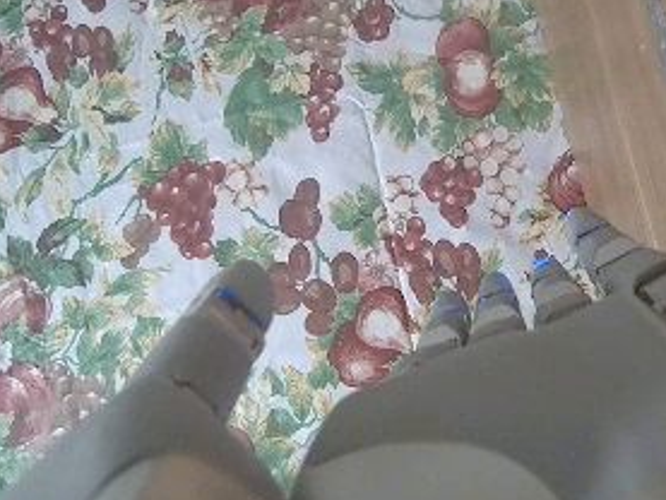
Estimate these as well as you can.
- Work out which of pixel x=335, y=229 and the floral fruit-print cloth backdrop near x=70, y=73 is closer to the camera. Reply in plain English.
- Looking at pixel x=335, y=229 and the floral fruit-print cloth backdrop near x=70, y=73, the camera sits closer to pixel x=335, y=229.
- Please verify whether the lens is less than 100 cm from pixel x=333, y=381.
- Yes.
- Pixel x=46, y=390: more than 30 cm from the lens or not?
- Yes.
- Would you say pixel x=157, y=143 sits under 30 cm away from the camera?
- No.
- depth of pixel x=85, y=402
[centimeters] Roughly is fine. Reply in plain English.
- The estimated depth of pixel x=85, y=402 from the camera is 57 cm.
